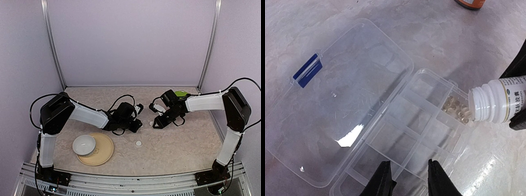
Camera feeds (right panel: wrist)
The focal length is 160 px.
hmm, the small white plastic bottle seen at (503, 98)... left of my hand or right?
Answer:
Easy: right.
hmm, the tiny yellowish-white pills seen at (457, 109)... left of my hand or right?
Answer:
Easy: right.
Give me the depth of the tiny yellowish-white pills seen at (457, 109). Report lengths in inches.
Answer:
It's roughly 5.5 in from the lens.
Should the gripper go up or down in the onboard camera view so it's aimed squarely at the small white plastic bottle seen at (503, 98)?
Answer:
It has to go up to point at the small white plastic bottle seen at (503, 98).
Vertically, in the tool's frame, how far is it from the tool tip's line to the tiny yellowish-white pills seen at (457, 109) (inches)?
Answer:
That's 0.4 in up, gripper frame.
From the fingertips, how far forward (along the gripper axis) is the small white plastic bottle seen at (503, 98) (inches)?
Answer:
0.6 in more.
